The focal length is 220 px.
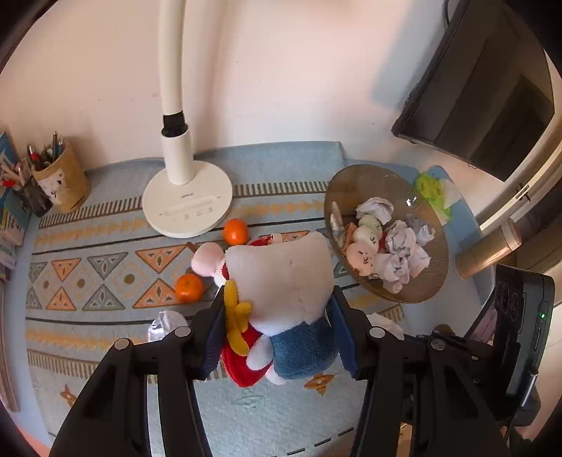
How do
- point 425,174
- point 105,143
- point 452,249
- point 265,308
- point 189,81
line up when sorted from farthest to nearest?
point 425,174 > point 452,249 > point 105,143 > point 189,81 > point 265,308

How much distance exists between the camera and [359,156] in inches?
19.68

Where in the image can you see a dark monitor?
(485,98)

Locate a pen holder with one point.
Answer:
[60, 183]

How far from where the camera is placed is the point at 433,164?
0.581 metres

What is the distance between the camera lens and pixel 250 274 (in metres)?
0.104

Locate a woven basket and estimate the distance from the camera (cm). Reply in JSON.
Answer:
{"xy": [436, 281], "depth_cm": 29.4}

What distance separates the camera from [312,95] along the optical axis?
32.7 cm

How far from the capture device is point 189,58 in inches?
8.51

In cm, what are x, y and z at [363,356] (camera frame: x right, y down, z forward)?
(3.1, 4.5, 6.5)

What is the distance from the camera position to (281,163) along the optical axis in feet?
1.411

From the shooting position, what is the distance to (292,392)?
234 mm

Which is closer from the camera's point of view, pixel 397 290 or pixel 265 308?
pixel 265 308

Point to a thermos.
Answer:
[488, 253]

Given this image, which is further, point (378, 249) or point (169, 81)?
point (378, 249)

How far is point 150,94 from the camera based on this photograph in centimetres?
24.4

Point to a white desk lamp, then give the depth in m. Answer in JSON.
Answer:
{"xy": [188, 207], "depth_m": 0.319}

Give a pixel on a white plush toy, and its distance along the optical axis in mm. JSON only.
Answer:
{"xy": [281, 281], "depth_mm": 102}

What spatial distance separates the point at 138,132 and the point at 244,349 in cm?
39.3

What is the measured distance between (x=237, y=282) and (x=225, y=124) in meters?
0.338

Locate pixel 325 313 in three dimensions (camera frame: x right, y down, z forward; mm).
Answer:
(25, 42, 108)

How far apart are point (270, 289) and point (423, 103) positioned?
0.374 metres

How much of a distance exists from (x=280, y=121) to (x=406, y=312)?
424 mm
